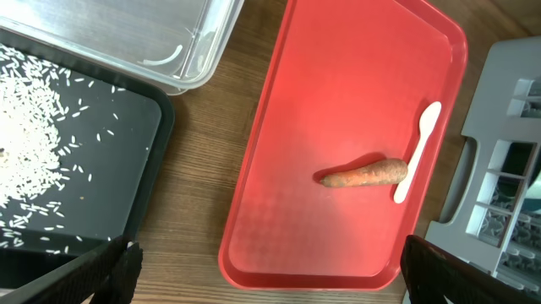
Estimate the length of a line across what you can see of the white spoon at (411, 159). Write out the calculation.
True size ≈ 15.7 cm
Opposite edges: (395, 201), (435, 101)
Size in the image = √((435 − 395)² + (201 − 101)²) = 108 px
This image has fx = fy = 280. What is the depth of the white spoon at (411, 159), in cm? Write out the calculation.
Distance = focal length × true size / size in the image = 280 × 15.7 / 108 = 40.7 cm
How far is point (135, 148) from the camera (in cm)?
26.1
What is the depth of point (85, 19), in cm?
22.9
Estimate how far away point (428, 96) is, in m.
0.40
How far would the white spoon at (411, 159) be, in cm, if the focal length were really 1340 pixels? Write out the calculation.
Distance = focal length × true size / size in the image = 1340 × 15.7 / 108 = 194.8 cm
